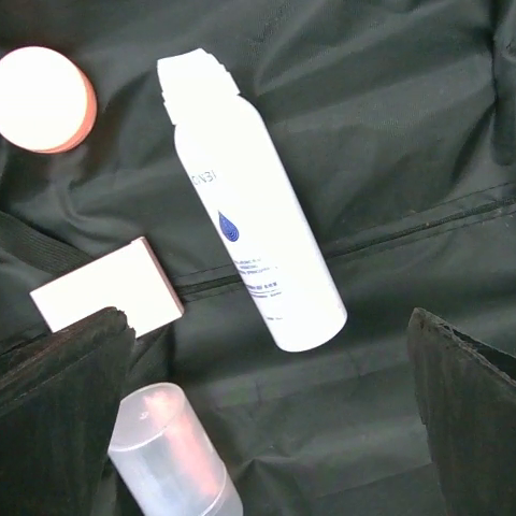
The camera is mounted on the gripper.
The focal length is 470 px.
**A tray lid slides in from the camera's right side. Which is hidden last: the white bottle at column 224, row 145 or the white card at column 119, row 282?**
The white card

**Suppose a calibration error shifted a marker from the white bottle at column 224, row 145 to the white card at column 119, row 282. In which direction is the shift, right or left?**
Left

**Using screen coordinates where y increases downward, is the dy needed to move a cursor from the white bottle at column 224, row 145 to the white card at column 119, row 282 negative or positive?**
Positive

